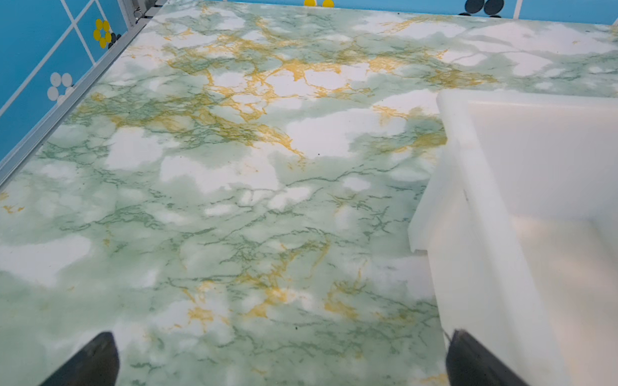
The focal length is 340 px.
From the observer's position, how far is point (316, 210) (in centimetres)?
21.6

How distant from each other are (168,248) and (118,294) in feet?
0.109

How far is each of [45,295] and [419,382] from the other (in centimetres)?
19.4

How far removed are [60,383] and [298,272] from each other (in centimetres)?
12.8

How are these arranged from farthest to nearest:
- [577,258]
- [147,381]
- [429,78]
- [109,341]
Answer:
[429,78]
[577,258]
[147,381]
[109,341]

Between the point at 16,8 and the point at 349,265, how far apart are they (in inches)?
13.79

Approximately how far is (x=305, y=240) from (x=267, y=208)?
32mm

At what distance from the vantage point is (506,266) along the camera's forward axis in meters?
0.113

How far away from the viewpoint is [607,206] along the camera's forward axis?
0.203 m

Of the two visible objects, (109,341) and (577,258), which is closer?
(109,341)

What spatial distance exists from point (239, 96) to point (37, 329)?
0.643 ft

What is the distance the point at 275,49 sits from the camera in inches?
12.56

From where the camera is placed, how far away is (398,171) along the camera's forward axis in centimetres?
23.6

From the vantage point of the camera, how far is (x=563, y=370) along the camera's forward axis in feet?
0.320

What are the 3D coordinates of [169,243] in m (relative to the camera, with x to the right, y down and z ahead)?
(-0.083, 0.027, 0.198)

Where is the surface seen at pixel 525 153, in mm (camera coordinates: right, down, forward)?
(107, -19, 178)

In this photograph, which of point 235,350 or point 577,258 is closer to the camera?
point 235,350

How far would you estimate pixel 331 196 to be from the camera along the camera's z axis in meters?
0.223

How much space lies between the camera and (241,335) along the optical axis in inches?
6.77

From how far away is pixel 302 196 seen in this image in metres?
0.222

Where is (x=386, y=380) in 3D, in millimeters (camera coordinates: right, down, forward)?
(34, 78, 166)

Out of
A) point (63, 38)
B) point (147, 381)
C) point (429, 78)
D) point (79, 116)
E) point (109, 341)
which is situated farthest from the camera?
point (63, 38)

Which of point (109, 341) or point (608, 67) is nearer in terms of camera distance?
point (109, 341)
